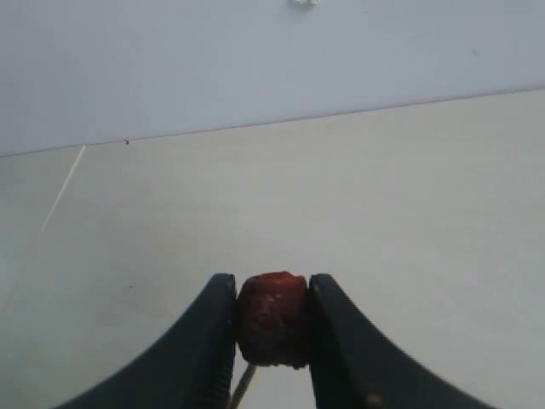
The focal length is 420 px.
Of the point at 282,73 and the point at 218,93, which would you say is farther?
the point at 218,93

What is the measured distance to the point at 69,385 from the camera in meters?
0.438

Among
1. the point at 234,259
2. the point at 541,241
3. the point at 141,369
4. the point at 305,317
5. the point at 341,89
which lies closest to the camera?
the point at 141,369

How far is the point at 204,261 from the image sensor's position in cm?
40.3

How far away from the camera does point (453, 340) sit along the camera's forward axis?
9.80 inches

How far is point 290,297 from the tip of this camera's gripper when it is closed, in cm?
2.0

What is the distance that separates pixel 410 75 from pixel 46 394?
481 mm

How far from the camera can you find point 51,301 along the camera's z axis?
53.2cm

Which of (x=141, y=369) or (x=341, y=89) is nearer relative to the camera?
(x=141, y=369)

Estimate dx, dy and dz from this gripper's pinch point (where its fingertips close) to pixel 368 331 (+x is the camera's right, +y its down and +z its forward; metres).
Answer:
(0.020, -0.003, -0.034)

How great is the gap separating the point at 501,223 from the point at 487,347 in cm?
7.5

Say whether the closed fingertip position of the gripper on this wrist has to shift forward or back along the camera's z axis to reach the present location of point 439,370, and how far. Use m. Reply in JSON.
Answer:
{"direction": "forward", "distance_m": 0.126}

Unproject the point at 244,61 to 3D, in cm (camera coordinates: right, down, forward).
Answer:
(-2.2, -10.7, 35.8)

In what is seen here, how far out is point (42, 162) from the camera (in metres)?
0.760

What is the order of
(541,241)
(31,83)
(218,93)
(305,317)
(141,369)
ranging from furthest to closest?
1. (31,83)
2. (218,93)
3. (541,241)
4. (305,317)
5. (141,369)

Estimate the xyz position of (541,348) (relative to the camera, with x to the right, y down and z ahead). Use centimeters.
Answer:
(14.2, 8.5, 22.3)

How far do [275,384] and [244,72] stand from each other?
0.254 meters

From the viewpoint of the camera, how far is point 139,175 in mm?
546

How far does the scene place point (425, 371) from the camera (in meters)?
0.073

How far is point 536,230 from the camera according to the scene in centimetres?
24.9

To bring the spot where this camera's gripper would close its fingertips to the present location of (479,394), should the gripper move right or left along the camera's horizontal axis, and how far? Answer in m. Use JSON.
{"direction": "right", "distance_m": 0.113}

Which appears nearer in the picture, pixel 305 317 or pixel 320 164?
pixel 305 317

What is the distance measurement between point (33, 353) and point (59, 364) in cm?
6.3

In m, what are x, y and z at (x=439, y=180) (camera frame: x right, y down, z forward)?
(0.119, -0.005, 0.299)

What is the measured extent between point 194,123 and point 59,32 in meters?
0.161

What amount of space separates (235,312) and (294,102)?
1.019 feet

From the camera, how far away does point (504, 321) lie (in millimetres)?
238
